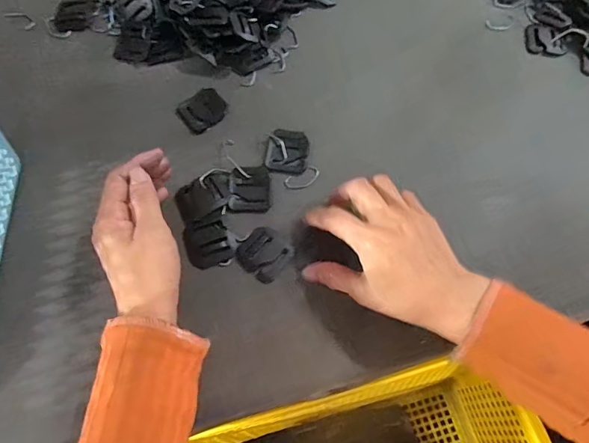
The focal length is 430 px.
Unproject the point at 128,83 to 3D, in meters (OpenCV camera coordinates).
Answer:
(-0.166, -0.138, 0.433)

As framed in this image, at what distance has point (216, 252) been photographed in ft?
1.194

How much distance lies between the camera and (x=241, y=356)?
343 millimetres

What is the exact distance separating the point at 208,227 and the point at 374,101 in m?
0.221

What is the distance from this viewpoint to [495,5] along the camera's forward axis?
1.584 feet

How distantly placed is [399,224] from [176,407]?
0.651ft

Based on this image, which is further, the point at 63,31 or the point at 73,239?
the point at 63,31

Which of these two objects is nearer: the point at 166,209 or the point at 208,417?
the point at 208,417

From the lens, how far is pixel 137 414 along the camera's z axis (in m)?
0.265

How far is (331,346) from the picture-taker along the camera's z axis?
1.140 ft

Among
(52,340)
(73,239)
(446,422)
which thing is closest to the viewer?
(52,340)

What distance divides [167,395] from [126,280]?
82mm

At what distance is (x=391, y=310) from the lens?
1.016ft

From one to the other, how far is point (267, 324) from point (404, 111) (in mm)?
261

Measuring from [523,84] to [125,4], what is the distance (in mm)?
430

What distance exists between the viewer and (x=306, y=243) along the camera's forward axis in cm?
37.5

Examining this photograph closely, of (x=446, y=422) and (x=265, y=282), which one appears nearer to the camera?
(x=265, y=282)

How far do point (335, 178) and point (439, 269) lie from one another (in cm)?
14.0

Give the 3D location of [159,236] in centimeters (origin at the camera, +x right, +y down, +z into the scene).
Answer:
(-9.7, 1.0, 30.9)

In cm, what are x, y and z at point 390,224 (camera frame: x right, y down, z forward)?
(6.9, 0.2, 31.1)

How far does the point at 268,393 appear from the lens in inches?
13.27

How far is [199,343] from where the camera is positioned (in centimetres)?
31.6

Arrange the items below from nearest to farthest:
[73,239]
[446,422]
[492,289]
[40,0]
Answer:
[492,289]
[73,239]
[446,422]
[40,0]
